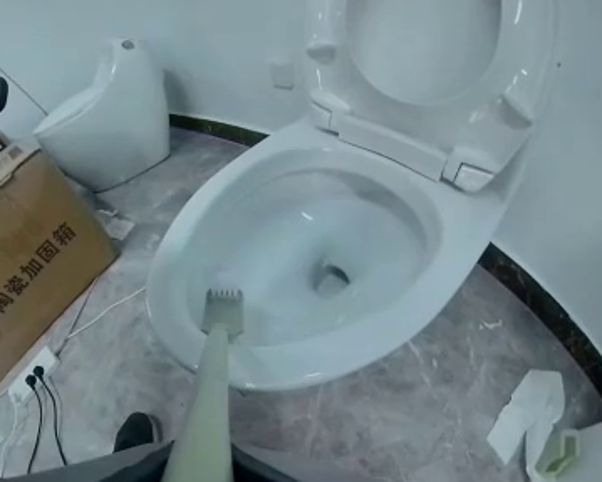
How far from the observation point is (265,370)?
0.189m

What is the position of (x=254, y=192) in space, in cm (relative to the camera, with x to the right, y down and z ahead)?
(-7.4, -8.2, 43.1)

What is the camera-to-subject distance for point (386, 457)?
1.455 feet

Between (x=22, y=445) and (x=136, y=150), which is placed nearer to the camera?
(x=22, y=445)

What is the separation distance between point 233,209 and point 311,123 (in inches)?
9.45

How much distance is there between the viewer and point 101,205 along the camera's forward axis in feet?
3.304

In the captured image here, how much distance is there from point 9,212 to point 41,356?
475 mm

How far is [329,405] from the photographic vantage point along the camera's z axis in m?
0.507

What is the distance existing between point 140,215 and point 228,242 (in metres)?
0.787

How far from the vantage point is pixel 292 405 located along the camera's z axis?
0.497 meters

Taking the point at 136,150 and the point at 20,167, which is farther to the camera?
the point at 136,150

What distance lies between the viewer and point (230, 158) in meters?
1.204

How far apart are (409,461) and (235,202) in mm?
634

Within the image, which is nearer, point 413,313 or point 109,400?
point 413,313

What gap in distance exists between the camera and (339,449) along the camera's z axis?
44.5cm

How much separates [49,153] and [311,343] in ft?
4.515

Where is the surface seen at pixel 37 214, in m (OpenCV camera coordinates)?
(-0.691, -0.136, 0.472)

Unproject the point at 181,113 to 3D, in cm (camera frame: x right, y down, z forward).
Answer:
(-62.5, -78.4, 138.5)

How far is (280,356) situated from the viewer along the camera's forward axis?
0.201 m

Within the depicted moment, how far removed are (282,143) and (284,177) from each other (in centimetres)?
5.7

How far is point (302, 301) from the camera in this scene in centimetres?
51.5
